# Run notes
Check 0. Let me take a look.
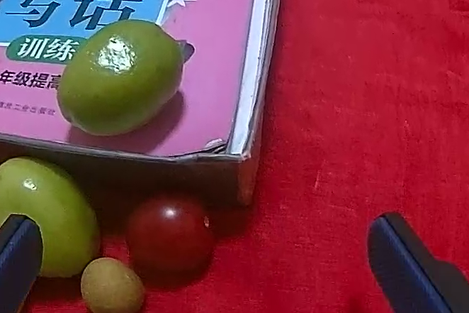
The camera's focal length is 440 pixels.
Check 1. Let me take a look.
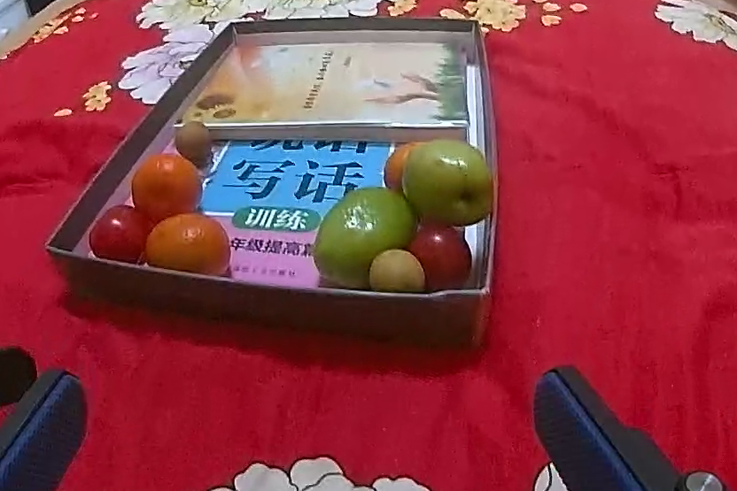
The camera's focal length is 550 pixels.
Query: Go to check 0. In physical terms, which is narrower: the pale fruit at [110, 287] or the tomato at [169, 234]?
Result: pale fruit
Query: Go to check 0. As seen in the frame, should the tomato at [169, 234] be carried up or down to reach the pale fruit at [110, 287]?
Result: down
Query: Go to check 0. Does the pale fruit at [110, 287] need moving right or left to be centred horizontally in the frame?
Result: right
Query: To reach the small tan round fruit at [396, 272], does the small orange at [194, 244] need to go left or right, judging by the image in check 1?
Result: right
